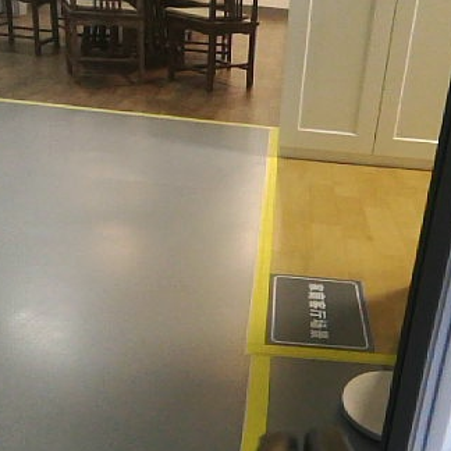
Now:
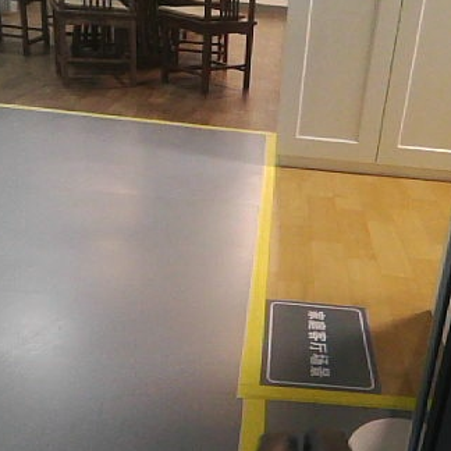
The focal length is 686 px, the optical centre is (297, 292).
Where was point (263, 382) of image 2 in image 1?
[268, 341]
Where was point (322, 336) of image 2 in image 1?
[321, 304]
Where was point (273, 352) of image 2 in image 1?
[277, 318]
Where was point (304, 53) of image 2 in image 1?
[304, 50]
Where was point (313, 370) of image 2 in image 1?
[313, 333]
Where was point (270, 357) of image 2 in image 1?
[274, 321]
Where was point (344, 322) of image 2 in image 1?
[342, 293]
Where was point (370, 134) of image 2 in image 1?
[368, 127]
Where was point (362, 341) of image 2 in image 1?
[358, 309]
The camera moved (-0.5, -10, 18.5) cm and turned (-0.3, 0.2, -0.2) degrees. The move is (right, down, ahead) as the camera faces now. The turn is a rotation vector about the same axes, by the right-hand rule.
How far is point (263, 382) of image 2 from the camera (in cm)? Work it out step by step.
Same point in image 1: (268, 341)
Lens distortion: small
With the camera's turn undone = (268, 341) rotated by (0.3, -0.2, 0.2) degrees = (265, 337)
Parallax in y = 337 - 382 = -45 px
Pixels from centre = 337 - 292 = 45 px
Depth = (focal length * move down - pixels from centre * move ahead) / parallax = (686 * (-10) - 45 * 18.5) / (-45) = (-6860 - 832.5) / (-45) = -7692.5 / (-45) = 170.9 cm
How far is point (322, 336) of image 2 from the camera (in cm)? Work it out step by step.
Same point in image 1: (321, 304)
Lens distortion: small
With the camera's turn undone = (321, 304) rotated by (0.3, -0.2, 0.2) degrees = (319, 300)
Parallax in y = 300 - 336 = -36 px
Pixels from centre = 300 - 292 = 8 px
Depth = (focal length * move down - pixels from centre * move ahead) / parallax = (686 * (-10) - 8 * 18.5) / (-36) = (-6860 - 148) / (-36) = -7008 / (-36) = 194.7 cm
